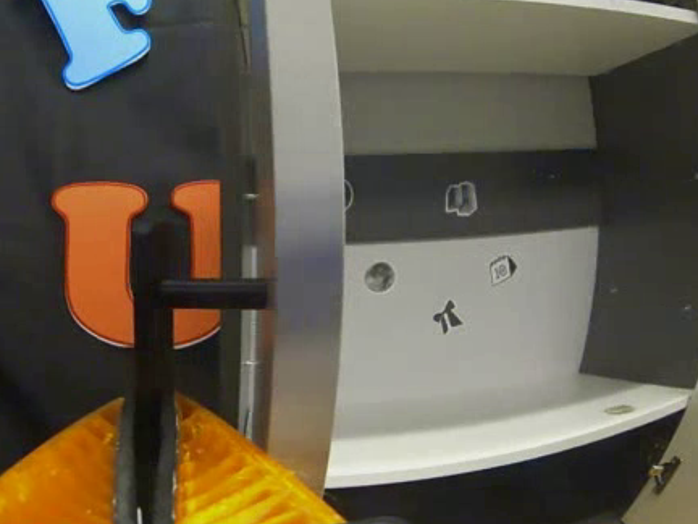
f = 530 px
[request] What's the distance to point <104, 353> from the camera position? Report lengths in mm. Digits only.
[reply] 714
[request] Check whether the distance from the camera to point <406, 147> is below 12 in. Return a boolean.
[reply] false
